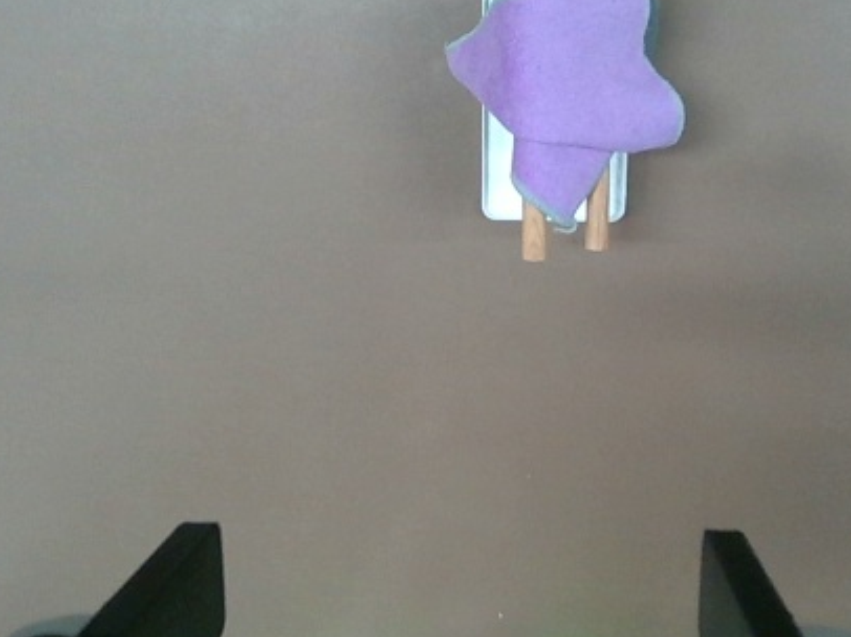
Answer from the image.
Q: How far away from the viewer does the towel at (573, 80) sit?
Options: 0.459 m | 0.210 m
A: 0.459 m
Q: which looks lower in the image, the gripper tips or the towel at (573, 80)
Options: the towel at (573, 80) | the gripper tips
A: the gripper tips
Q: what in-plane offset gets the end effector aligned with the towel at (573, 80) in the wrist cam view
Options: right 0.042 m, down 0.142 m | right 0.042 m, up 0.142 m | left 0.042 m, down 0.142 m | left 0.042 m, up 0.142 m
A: right 0.042 m, up 0.142 m
